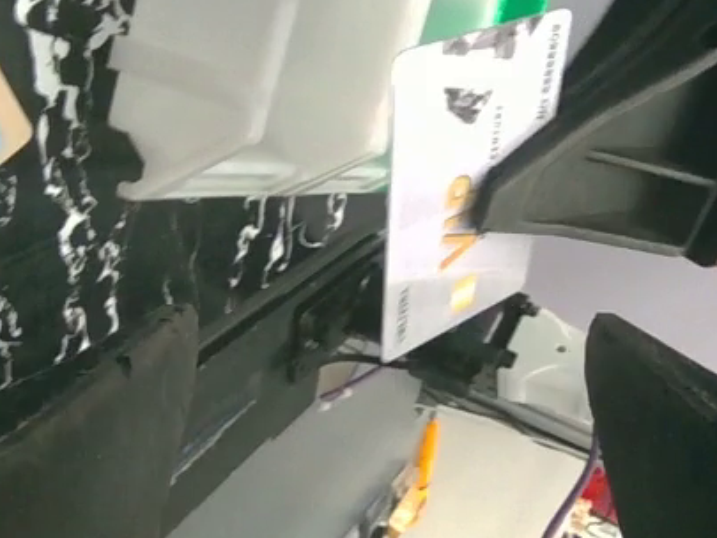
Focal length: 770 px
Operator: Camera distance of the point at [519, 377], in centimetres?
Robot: About 56.1 cm.
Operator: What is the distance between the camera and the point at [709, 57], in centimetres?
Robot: About 19.1 cm.
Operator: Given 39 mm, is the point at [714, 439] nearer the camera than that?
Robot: No.
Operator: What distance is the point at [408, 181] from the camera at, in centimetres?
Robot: About 17.2 cm.
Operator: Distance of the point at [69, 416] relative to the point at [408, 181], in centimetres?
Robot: About 9.8 cm.
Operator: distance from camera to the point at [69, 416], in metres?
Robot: About 0.093 m.
